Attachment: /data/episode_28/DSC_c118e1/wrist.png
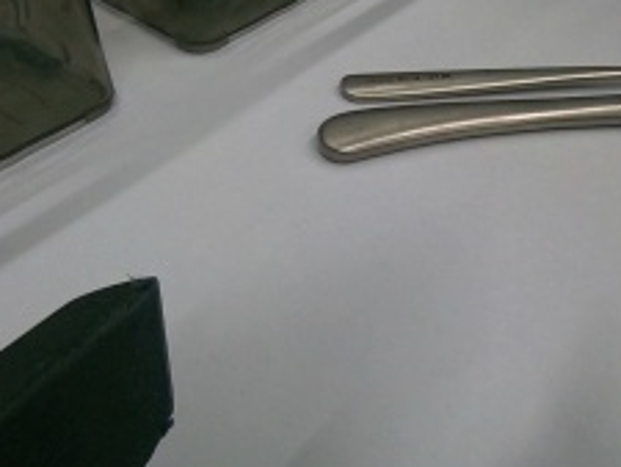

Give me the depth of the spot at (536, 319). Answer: approximately 147 mm
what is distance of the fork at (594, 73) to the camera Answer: approximately 211 mm
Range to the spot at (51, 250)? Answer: approximately 165 mm
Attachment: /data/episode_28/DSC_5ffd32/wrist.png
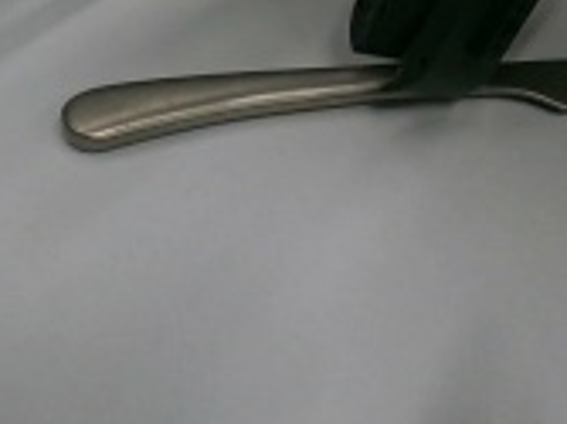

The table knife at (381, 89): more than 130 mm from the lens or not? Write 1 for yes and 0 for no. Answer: 1
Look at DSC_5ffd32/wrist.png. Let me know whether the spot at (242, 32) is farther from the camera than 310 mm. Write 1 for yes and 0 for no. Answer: 0
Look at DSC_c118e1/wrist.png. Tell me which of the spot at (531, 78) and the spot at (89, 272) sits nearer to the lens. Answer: the spot at (89, 272)
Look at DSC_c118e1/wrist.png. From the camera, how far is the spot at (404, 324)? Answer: approximately 147 mm
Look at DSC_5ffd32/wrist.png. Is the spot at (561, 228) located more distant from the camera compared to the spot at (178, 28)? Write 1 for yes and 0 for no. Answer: 0
